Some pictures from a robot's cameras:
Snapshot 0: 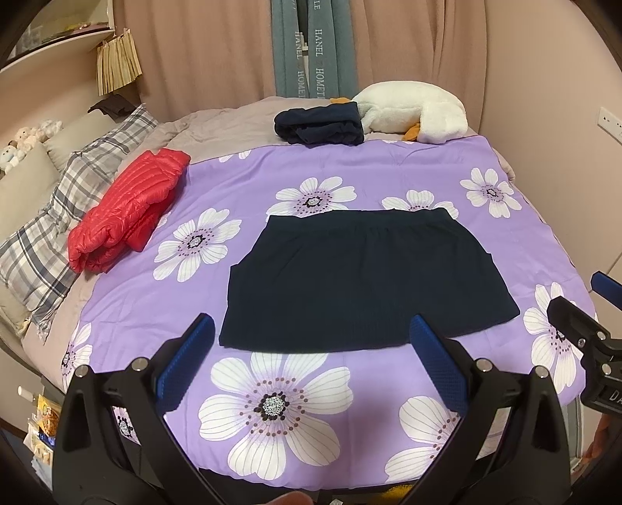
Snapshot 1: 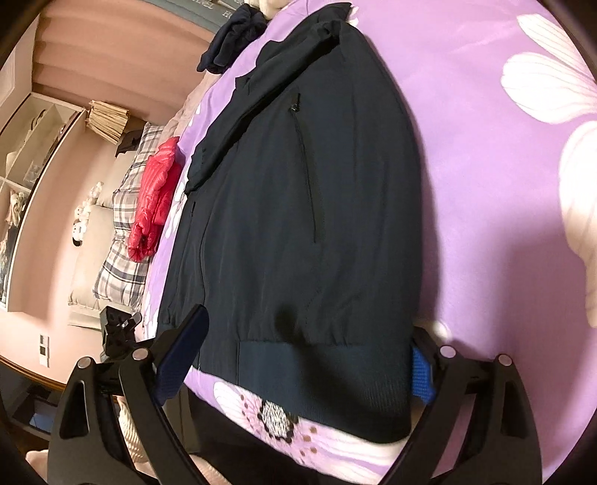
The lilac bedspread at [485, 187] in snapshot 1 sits 8.1 centimeters from the camera.
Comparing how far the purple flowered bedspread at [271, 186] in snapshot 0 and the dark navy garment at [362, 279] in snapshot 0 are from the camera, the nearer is the dark navy garment.
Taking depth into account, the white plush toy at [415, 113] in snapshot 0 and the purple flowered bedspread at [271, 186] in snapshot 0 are 59.2 centimeters apart.
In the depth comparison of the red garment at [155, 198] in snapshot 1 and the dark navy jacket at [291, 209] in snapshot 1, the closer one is the dark navy jacket.
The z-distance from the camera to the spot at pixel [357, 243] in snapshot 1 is 12.5 centimeters.
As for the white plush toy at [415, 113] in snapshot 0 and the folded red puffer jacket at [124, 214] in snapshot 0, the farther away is the white plush toy.
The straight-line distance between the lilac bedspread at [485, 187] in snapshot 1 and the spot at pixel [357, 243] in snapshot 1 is 7.8 centimeters.
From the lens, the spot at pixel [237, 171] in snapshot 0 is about 77.0 centimeters away.
